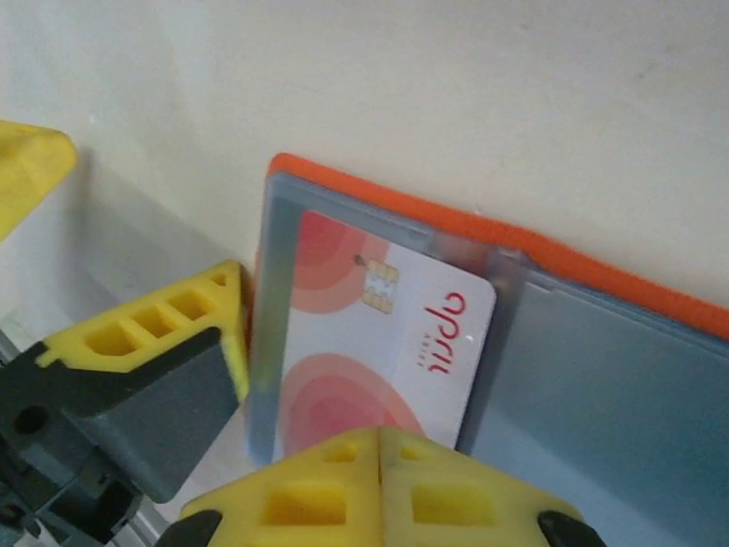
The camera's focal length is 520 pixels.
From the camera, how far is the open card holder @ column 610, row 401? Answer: About 10 centimetres.
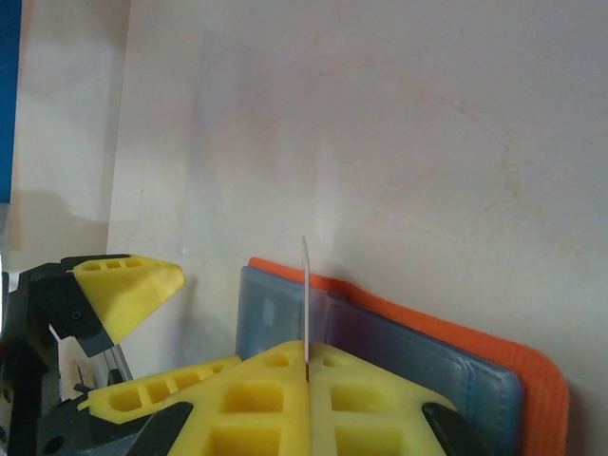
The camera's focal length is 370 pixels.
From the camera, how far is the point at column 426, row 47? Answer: About 11 centimetres.
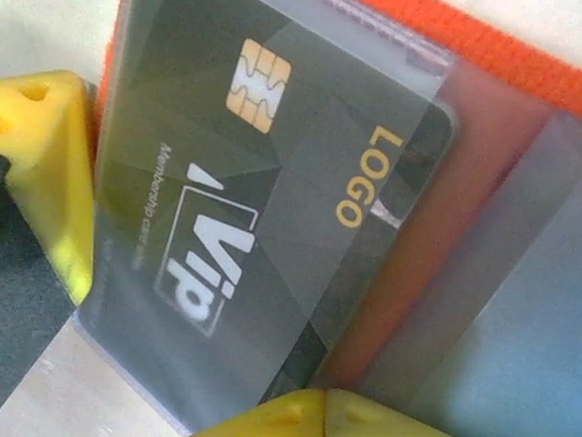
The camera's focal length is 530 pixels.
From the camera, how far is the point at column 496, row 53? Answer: About 6 centimetres.
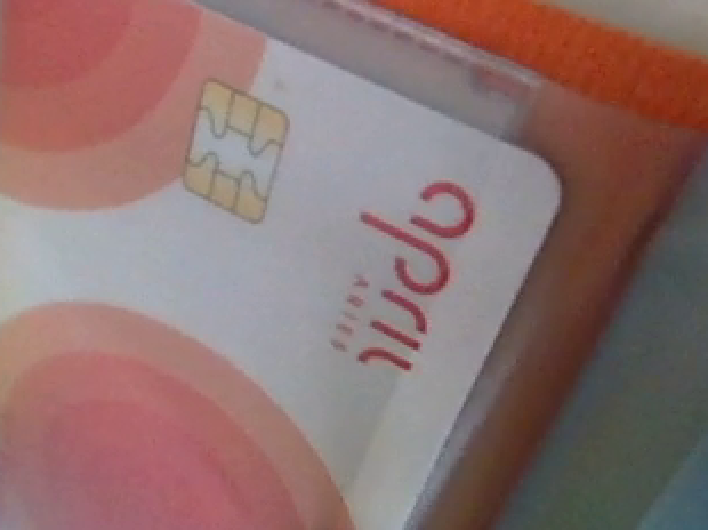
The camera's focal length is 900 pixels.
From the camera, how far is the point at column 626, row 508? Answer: About 8 centimetres.
